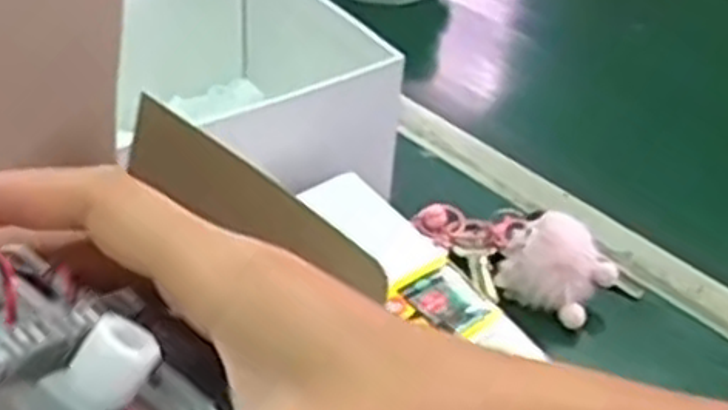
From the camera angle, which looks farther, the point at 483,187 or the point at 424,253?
the point at 483,187

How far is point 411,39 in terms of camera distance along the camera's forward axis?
2.945 feet

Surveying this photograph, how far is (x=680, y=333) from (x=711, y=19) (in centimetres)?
49.5

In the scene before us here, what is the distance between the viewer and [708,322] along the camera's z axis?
570 mm

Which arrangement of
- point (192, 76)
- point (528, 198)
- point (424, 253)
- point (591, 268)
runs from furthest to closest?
point (192, 76)
point (528, 198)
point (591, 268)
point (424, 253)

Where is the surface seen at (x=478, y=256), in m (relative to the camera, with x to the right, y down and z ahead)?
(0.068, 0.031, 0.586)

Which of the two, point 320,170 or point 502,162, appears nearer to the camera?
point 320,170

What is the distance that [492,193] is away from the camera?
65.3cm

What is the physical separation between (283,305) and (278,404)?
25 mm

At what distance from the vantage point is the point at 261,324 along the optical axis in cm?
23.7

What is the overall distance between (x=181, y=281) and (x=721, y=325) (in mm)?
414

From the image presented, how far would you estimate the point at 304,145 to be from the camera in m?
0.584

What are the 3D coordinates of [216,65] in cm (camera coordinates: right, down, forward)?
(-10.8, -10.3, 71.6)

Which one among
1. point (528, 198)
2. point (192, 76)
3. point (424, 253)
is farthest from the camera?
point (192, 76)

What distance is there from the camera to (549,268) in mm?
546

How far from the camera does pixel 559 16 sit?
1.048m

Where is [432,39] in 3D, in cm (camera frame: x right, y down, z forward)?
(6.3, -15.4, 90.4)

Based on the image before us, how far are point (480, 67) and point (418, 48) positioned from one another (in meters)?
0.251

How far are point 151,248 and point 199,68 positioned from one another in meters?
0.497

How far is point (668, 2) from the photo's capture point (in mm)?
984

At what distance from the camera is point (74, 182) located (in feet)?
0.814

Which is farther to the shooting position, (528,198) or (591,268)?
(528,198)

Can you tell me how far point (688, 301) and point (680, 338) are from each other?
30mm
